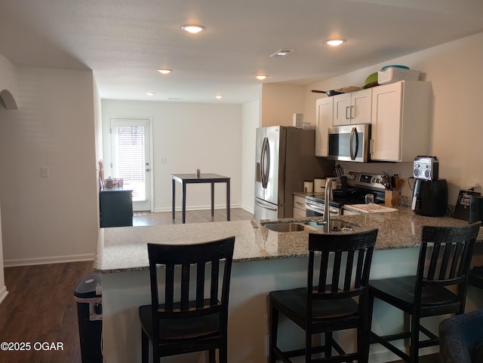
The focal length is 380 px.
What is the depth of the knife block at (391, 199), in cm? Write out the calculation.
Edges: (392, 190), (392, 207)
Real span ≈ 17.1 cm
Span in pixels = 207 - 190 = 17 px
Distance = focal length * real span / span in pixels = 380 * 17.1 / 17 = 382.2 cm
